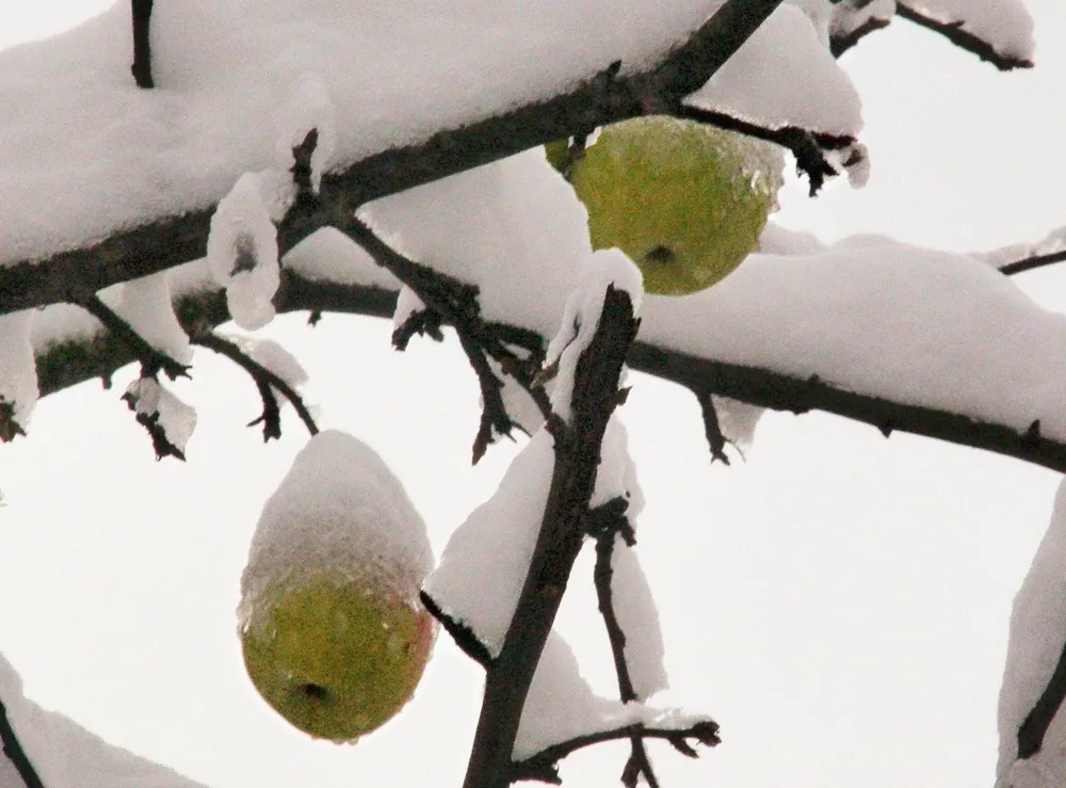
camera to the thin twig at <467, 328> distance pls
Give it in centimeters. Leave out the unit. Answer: 57.0
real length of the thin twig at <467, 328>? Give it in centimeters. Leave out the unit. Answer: 9.7
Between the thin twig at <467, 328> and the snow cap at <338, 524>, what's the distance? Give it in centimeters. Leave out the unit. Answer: 11.5
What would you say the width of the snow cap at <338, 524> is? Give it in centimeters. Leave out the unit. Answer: 6.5
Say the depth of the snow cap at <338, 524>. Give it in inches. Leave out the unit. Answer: 25.2
